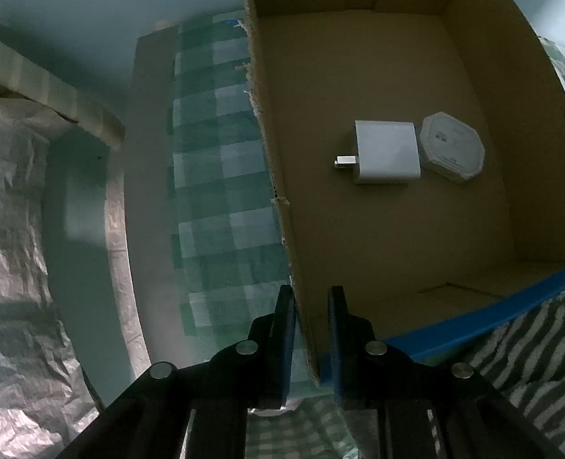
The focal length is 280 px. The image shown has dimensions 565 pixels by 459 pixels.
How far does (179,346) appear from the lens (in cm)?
22.4

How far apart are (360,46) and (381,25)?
0.047m

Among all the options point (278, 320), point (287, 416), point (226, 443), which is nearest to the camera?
point (226, 443)

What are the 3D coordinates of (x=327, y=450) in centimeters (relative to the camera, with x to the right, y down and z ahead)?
(10.1, 58.0, 56.7)

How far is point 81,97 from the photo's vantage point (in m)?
0.261

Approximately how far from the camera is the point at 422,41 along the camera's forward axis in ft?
0.747

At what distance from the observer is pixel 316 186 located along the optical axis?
225 mm

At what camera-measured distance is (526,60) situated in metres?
0.138

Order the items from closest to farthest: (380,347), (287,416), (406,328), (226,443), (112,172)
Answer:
(226,443) < (380,347) < (406,328) < (112,172) < (287,416)

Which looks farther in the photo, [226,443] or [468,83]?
[468,83]

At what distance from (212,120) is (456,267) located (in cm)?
25.2

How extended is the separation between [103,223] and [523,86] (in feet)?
2.259

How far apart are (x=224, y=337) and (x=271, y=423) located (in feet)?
2.304

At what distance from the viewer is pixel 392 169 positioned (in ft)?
0.646

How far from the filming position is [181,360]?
224 millimetres

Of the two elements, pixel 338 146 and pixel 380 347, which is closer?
pixel 380 347

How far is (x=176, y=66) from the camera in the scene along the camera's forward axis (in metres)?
0.237

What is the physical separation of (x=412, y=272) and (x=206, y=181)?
18.9 cm

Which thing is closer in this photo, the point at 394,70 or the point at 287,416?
the point at 394,70

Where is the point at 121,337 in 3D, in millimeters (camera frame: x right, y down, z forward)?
(-344, 226, 495)

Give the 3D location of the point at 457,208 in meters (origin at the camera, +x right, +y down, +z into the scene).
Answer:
(0.156, -0.018, 0.218)

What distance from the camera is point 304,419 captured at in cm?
69.9

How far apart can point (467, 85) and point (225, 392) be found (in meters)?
0.326
